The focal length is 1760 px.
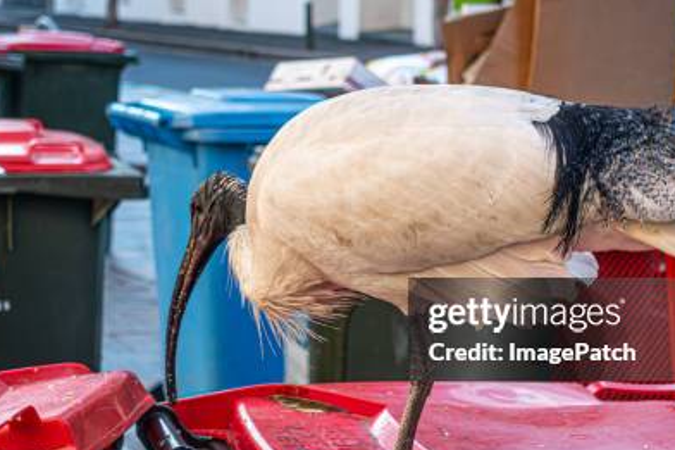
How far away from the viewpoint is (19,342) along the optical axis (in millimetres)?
6351

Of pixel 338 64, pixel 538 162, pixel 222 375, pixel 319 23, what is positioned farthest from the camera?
pixel 319 23

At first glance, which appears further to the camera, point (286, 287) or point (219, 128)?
point (219, 128)

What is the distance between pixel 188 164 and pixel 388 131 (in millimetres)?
2701

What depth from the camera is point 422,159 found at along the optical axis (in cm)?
346

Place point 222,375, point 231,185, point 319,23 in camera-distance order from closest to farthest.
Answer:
1. point 231,185
2. point 222,375
3. point 319,23

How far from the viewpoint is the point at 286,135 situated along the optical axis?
370 centimetres

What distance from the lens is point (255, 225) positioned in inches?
152

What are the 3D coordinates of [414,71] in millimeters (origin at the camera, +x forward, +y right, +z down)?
(9696, 421, -843)

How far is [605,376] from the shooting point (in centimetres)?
458

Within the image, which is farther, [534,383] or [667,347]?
[667,347]

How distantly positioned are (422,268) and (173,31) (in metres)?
25.6

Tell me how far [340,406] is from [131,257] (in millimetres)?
6468

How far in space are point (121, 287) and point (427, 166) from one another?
6.08 meters

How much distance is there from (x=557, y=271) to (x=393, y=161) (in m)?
0.42

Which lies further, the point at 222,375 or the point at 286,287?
the point at 222,375

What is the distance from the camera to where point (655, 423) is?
11.6 ft

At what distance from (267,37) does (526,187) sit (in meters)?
23.9

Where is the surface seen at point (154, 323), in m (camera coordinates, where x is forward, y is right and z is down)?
(8.54, -0.89, 0.48)

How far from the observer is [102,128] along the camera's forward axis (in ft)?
32.6

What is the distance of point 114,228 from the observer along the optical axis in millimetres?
10951

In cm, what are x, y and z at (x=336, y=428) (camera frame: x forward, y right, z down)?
(364, 0, 42)

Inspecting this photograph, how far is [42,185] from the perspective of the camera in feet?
20.5
